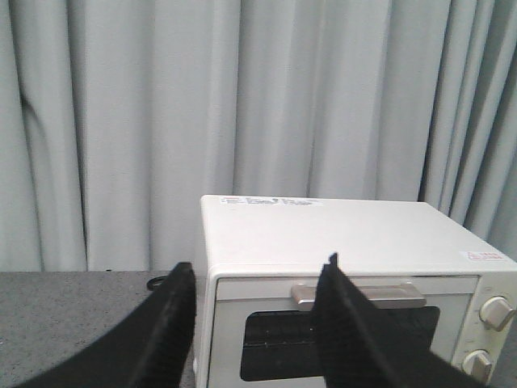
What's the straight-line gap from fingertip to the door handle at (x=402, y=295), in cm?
32.2 cm
